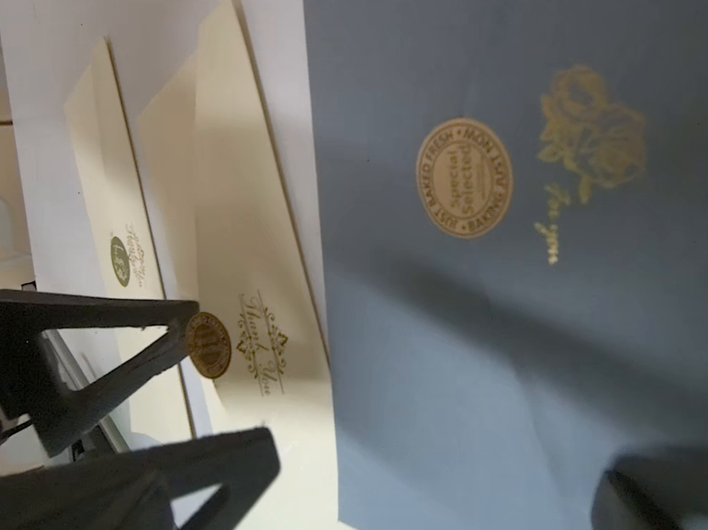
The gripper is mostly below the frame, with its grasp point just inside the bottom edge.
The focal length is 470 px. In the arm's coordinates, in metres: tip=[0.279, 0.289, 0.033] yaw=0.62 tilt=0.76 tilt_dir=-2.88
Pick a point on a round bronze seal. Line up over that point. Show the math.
Round bronze seal: pixel (205, 336)
Where the gripper would land: (470, 427)
Gap right in the image ≈ -0.144 m
Gap up in the image ≈ -0.021 m (as if seen from straight overhead; perspective puts the point's pixel above the landing spot)
Image right, in the arm's axes = (cos(yaw), sin(yaw)) = (cos(0.62), sin(0.62)) = (0.814, 0.581)
Image up, in the arm's axes = (-sin(yaw), cos(yaw)) = (-0.581, 0.814)
Move = gap right × image right + gap up × image up = -0.144 × (0.814, 0.581) + (-0.021) × (-0.581, 0.814) = (-0.105, -0.101) m
Target = tip + move = (0.279, 0.289) + (-0.105, -0.101) = (0.174, 0.188) m
Distance to move = √((-0.105)² + (-0.101)²) = 0.146 m
Lined up before moving (within 0.02 m)? 0.146 ≥ 0.02, so no
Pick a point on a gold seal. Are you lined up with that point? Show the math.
Gold seal: pixel (462, 154)
Where the gripper would land: (470, 427)
Gap right in the image ≈ -0.005 m
Gap up in the image ≈ 0.064 m
Image right, in the arm's axes = (cos(yaw), sin(yaw)) = (cos(0.62), sin(0.62)) = (0.814, 0.581)
Image up, in the arm's axes = (-sin(yaw), cos(yaw)) = (-0.581, 0.814)
Move = gap right × image right + gap up × image up = -0.005 × (0.814, 0.581) + 0.064 × (-0.581, 0.814) = (-0.041, 0.049) m
Target = tip + move = (0.279, 0.289) + (-0.041, 0.049) = (0.238, 0.338) m
Distance to move = √((-0.041)² + 0.049²) = 0.064 m
Lined up (within 0.02 m)? 0.064 ≥ 0.02, so no
